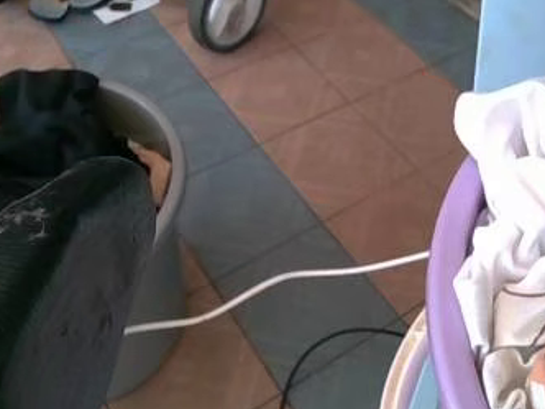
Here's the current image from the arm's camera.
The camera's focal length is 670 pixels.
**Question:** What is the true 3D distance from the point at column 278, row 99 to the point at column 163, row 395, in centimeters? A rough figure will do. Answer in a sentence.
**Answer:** As the crow flies, the point at column 278, row 99 to the point at column 163, row 395 is 52 centimeters.

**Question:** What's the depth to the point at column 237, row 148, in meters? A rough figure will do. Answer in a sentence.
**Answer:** Looking through the camera, the point at column 237, row 148 is about 1.09 meters away.

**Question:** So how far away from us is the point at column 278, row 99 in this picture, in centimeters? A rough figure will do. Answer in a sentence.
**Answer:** In this image, the depth of the point at column 278, row 99 is roughly 115 centimeters.

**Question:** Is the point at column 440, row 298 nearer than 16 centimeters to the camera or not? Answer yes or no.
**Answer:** no

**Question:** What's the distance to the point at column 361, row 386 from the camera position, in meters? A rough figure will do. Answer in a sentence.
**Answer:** The distance between the lens and the point at column 361, row 386 is 0.89 meters.

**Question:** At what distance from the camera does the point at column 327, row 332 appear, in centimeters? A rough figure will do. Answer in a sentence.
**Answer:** The point at column 327, row 332 is at a depth of 93 centimeters.

